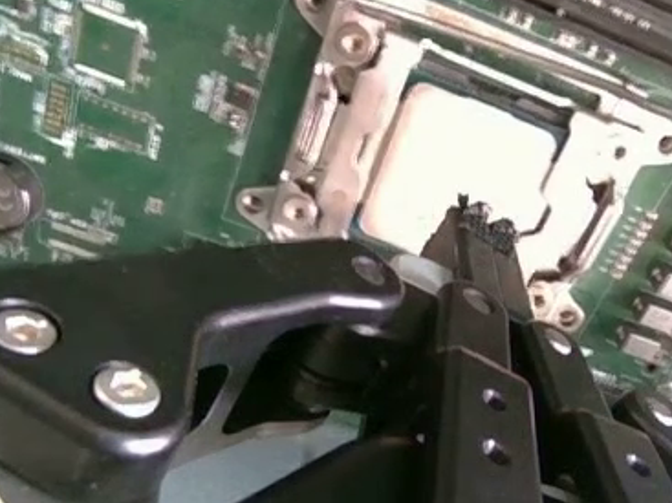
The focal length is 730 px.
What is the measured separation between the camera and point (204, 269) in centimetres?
9.8

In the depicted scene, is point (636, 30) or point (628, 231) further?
point (628, 231)

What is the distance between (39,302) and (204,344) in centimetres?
1.8

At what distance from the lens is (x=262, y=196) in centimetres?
19.9

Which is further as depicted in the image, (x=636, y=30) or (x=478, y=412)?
(x=636, y=30)

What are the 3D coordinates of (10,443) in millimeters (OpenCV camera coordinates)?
(-31, 18, 71)

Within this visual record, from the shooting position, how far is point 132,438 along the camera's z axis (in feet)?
0.226

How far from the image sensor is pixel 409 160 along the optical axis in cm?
18.2

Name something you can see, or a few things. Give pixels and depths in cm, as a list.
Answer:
- cpu cover [325,119]: 18.3 cm
- green motherboard [108,26]: 18.7 cm

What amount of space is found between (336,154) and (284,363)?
0.284 feet

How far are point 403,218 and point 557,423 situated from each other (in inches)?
3.71

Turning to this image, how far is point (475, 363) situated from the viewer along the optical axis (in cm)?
9.9

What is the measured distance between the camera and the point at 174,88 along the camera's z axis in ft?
0.627

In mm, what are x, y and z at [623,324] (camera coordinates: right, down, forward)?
(83, 21, 202)

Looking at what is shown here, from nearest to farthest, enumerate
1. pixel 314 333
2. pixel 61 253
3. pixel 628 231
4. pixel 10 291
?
1. pixel 10 291
2. pixel 314 333
3. pixel 628 231
4. pixel 61 253

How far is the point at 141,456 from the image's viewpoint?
6.9 centimetres

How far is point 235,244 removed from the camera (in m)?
0.209
